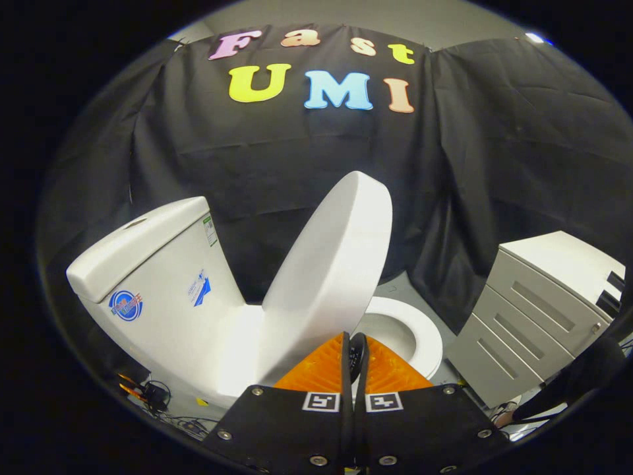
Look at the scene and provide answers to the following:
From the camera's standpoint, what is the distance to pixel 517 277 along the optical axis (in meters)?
0.32

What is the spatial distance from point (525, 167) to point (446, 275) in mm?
832

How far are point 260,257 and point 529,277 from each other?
116.4 centimetres

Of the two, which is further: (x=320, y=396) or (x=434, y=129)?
(x=434, y=129)

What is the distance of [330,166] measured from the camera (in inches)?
40.40

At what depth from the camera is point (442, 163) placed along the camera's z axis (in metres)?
0.99

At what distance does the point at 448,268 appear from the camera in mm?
1052

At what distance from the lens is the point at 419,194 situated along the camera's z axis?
1.15 metres

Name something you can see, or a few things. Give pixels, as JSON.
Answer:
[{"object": "toilet lid", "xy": [332, 264]}]

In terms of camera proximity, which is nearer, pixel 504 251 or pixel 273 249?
pixel 504 251

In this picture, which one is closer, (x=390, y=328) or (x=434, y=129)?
(x=390, y=328)

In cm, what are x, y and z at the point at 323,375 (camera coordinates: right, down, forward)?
(-0.1, 8.4, 9.1)

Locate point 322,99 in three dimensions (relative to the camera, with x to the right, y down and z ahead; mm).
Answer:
(-13, -812, 870)

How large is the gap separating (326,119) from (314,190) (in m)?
0.44

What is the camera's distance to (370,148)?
3.348 ft

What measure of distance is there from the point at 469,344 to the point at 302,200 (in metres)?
1.03

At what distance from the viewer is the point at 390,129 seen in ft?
3.24

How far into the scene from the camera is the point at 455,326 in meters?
0.89
